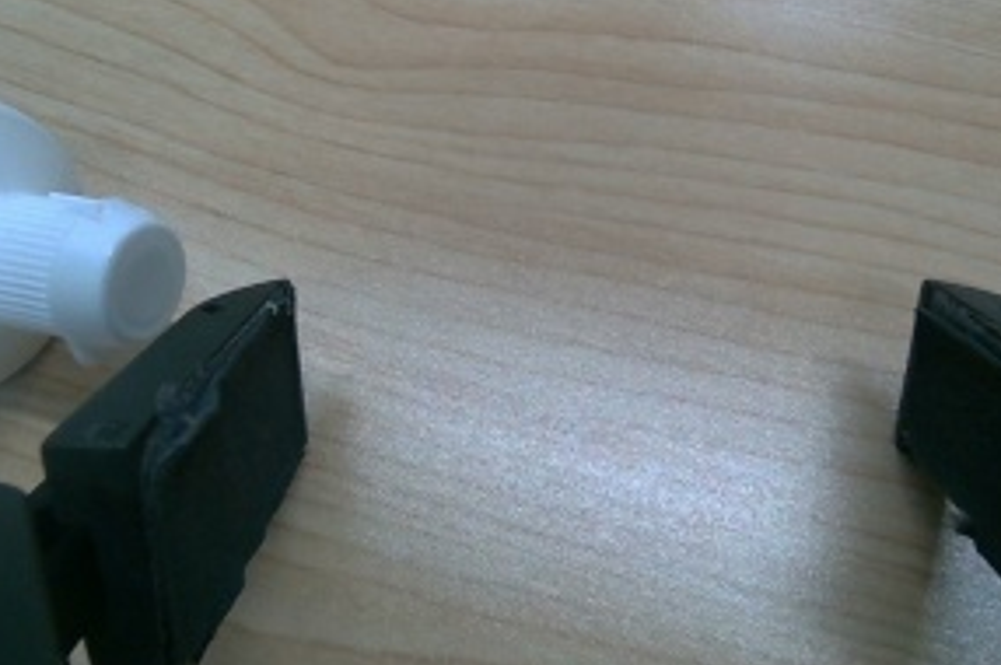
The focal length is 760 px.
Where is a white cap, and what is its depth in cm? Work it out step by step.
Position in the image: (68, 257)
Edges: (41, 331), (101, 201)
Size in the image = √((101 - 41)² + (331 - 201)²) = 143 px
Actual size ≈ 1.6 cm
Distance = focal length · actual size / size in the image = 760 · 1.6 / 143 = 8.5 cm
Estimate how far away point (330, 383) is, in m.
0.108
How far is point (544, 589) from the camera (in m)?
0.095
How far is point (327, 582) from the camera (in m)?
0.095
